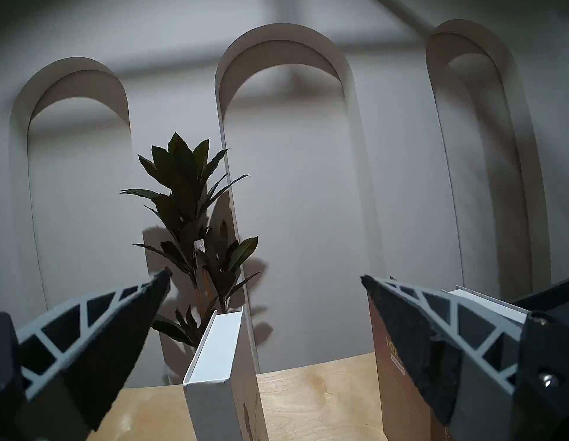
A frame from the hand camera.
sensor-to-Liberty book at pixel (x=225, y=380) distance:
0.7 feet.
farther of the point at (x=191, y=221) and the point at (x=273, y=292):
The point at (x=273, y=292).
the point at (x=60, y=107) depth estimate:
5.1 feet.
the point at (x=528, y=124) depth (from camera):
5.7 feet.
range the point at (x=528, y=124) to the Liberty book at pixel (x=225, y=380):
8.0 feet.
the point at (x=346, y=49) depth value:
5.1 feet.
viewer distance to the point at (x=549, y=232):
5.7 feet.
